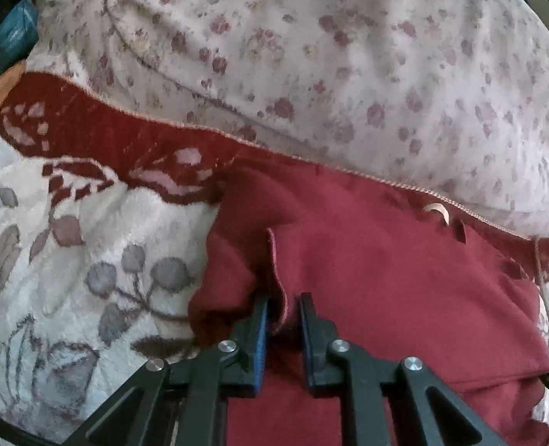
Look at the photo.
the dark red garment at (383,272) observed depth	14.4cm
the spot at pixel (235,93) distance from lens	25.0cm
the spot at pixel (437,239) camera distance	19.9cm
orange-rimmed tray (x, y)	orange-rimmed tray not found
